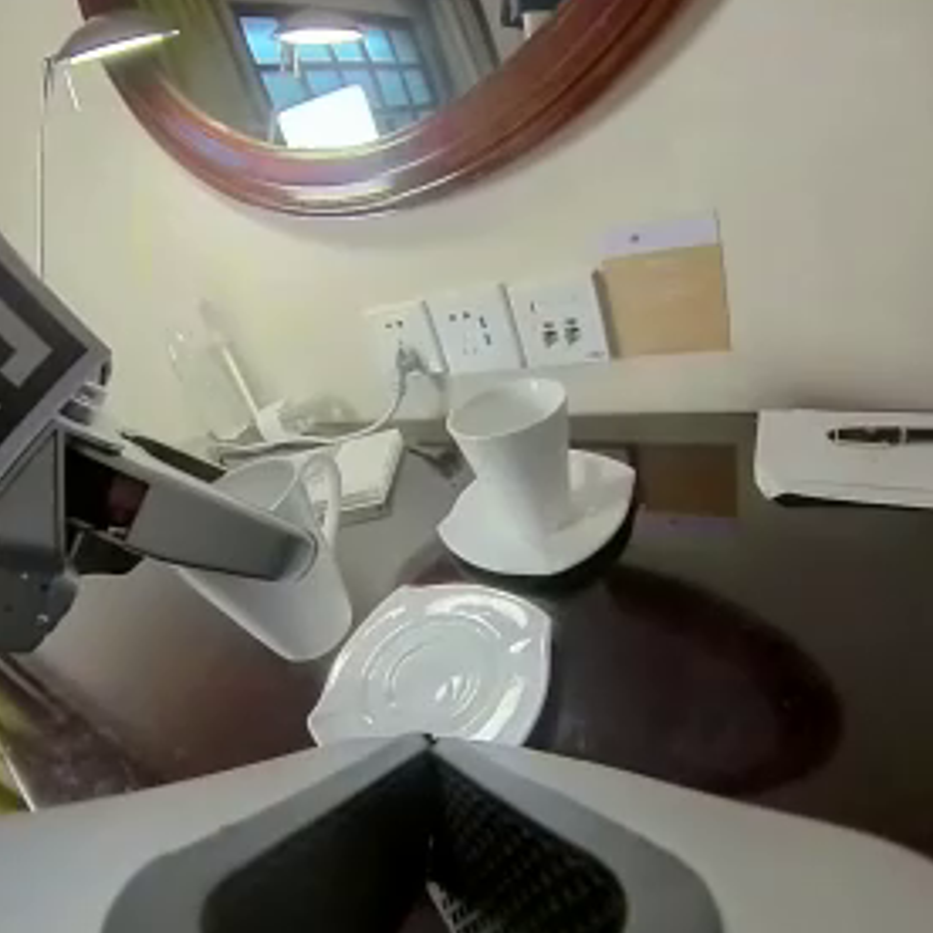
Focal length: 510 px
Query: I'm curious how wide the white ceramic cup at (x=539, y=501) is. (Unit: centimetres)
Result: 6.6 cm
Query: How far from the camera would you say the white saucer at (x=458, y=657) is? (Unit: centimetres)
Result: 29.9 cm
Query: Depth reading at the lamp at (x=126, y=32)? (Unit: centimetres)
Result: 31.2 cm
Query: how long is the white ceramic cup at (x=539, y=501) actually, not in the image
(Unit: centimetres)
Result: 10.9 cm
